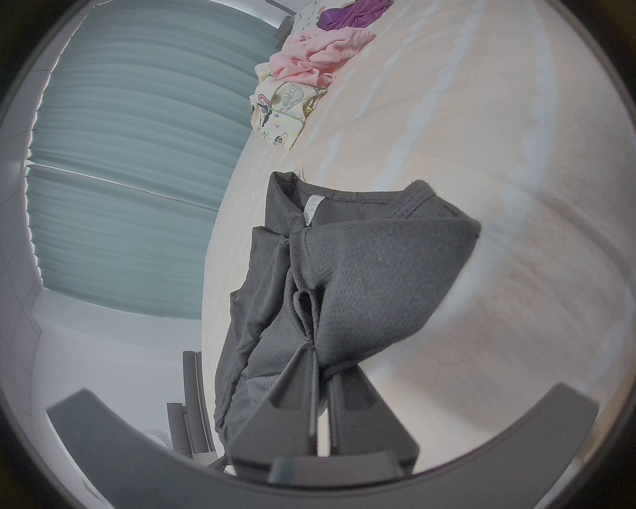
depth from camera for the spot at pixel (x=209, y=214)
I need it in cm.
144.3 centimetres
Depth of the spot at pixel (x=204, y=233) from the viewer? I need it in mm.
1518 millimetres
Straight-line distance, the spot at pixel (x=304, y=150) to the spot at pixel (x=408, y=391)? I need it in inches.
9.9 inches
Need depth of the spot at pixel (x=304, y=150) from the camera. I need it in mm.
203 millimetres
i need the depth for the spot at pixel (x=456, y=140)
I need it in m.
0.069 metres
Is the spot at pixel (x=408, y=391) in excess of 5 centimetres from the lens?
Yes
